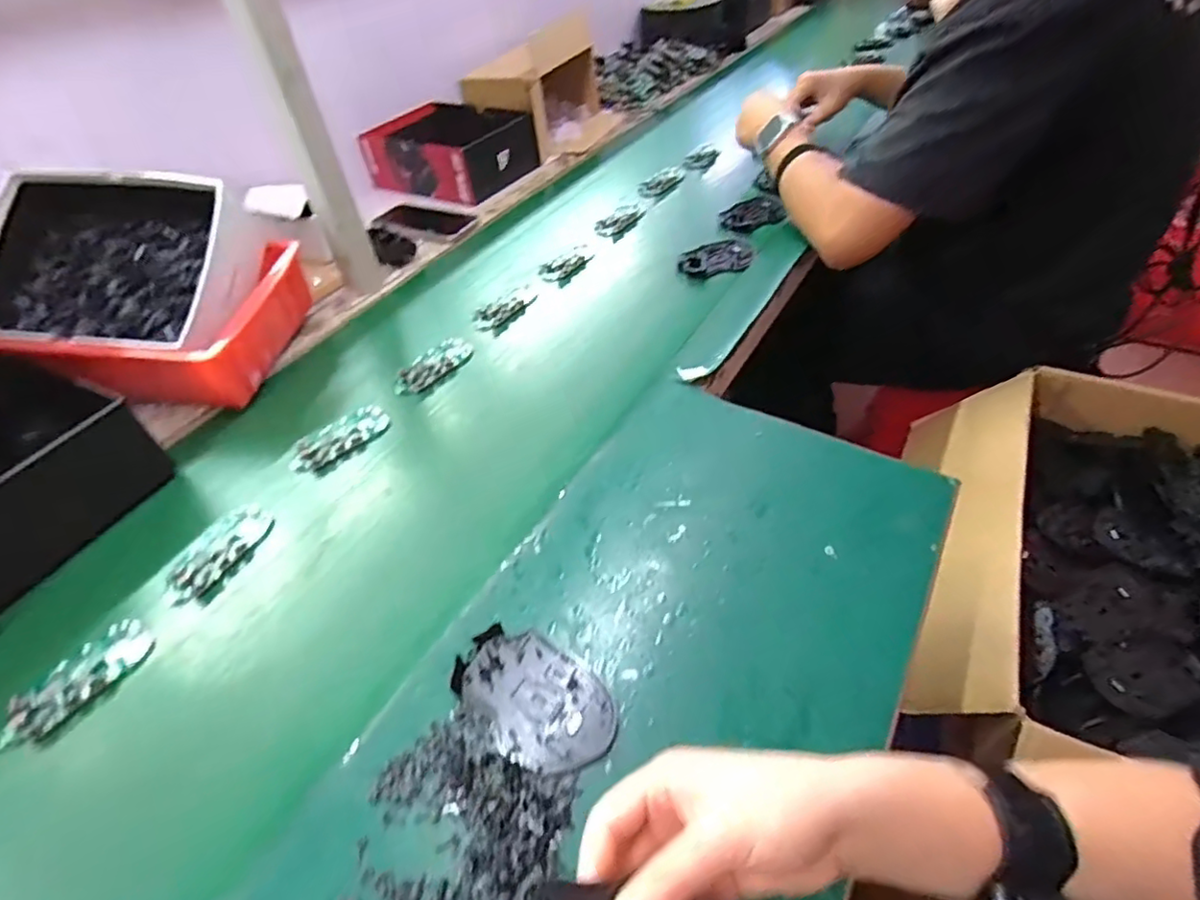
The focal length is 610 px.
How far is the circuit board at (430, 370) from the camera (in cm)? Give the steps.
Opposite edges: (397, 392), (468, 342)
Physical size: about 9.8 cm
Size in pixels = sqrt((468 - 397)^2 + (392 - 342)^2) = 87 px
Depth = focal length * physical size / size in pixels = 610 * 9.8 / 87 = 68.7 cm
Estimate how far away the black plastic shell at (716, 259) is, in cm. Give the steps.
Opposite edges: (677, 267), (754, 252)
Physical size: about 10.4 cm
Size in pixels = sqrt((754 - 677)^2 + (267 - 252)^2) = 78 px
Depth = focal length * physical size / size in pixels = 610 * 10.4 / 78 = 81.3 cm
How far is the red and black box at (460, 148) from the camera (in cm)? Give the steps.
Opposite edges: (357, 138), (540, 163)
Physical size: about 31.6 cm
Size in pixels = sqrt((540 - 357)^2 + (163 - 138)^2) = 185 px
Depth = focal length * physical size / size in pixels = 610 * 31.6 / 185 = 104.2 cm
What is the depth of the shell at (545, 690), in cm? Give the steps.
Opposite edges: (473, 638), (612, 747)
Physical size: about 12.0 cm
Size in pixels = sqrt((612 - 473)^2 + (747 - 638)^2) = 177 px
Depth = focal length * physical size / size in pixels = 610 * 12.0 / 177 = 41.4 cm
